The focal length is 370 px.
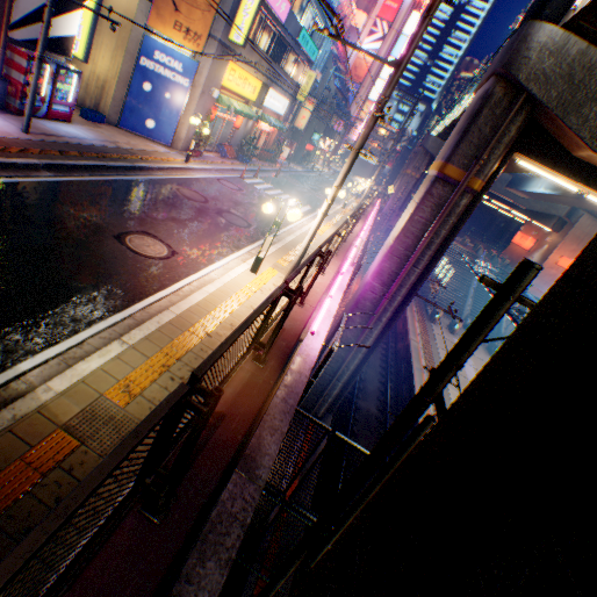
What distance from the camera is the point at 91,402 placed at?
4.70 meters

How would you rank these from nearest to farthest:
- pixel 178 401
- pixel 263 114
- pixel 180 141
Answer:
pixel 178 401, pixel 180 141, pixel 263 114

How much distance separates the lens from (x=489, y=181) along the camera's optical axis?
12740 millimetres

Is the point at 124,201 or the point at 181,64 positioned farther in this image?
the point at 181,64

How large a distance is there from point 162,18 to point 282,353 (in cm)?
1756

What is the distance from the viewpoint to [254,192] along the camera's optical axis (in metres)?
20.6

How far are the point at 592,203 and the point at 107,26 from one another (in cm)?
2845

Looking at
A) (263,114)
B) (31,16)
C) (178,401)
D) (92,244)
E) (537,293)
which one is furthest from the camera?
(537,293)

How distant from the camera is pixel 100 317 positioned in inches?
250

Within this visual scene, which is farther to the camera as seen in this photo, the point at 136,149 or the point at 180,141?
the point at 180,141

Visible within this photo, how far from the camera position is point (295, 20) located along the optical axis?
76.5 feet

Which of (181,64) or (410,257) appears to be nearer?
(410,257)

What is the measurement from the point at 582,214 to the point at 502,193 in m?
7.63

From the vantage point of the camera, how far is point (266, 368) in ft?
17.4

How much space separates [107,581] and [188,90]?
2001 centimetres

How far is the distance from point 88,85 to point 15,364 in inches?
688

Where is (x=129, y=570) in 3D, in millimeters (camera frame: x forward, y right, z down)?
(2646, -1172, 1869)

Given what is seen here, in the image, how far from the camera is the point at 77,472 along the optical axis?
3.96 metres

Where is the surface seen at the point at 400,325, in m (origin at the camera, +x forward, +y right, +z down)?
(33.77, 8.98, 2.28)

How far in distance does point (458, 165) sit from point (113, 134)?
14599mm

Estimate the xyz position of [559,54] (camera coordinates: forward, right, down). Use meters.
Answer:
(10.10, 7.12, -6.72)

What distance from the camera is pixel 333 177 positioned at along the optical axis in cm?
5458

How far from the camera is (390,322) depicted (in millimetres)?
15132
